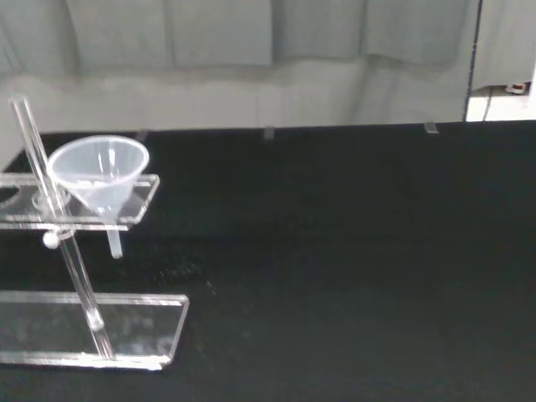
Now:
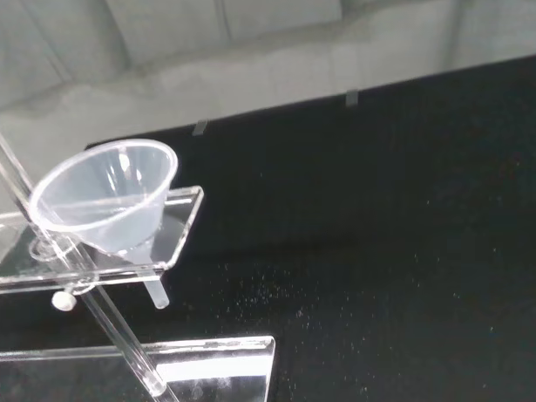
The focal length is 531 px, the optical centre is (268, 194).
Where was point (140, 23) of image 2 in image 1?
[96, 34]
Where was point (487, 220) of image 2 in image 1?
[350, 235]
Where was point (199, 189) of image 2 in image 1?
[156, 178]
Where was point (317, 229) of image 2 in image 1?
[229, 227]
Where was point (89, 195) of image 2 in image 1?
[82, 170]
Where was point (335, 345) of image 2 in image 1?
[231, 306]
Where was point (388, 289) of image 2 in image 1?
[274, 274]
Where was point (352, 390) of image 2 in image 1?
[239, 335]
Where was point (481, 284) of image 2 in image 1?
[337, 276]
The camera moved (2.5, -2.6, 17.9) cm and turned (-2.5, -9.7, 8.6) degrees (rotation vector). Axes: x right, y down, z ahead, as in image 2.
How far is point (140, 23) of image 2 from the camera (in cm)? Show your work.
Match in image 1: (96, 34)
Lens distortion: small
With the camera's turn undone = (96, 34) rotated by (2.5, 9.7, -8.6) degrees = (167, 36)
Parallax in x = 167 - 140 = 27 px
Pixels from centre = 167 - 268 = -101 px
Depth = (focal length · move right - pixels from centre · move ahead) / parallax = (531 · 2.5 - (-101) · 17.9) / 27 = (1327.5 - (-1807.9)) / 27 = 3135.4 / 27 = 116.1 cm
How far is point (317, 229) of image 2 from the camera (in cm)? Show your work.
Match in image 1: (229, 227)
Lens distortion: small
With the camera's turn undone = (229, 227) rotated by (2.5, 9.7, -8.6) degrees = (322, 203)
Parallax in y = 203 - 229 = -26 px
Pixels from centre = 203 - 194 = 9 px
Depth = (focal length · move down - pixels from centre · move ahead) / parallax = (531 · (-2.6) - 9 · 17.9) / (-26) = (-1380.6 - 161.1) / (-26) = -1541.7 / (-26) = 59.3 cm
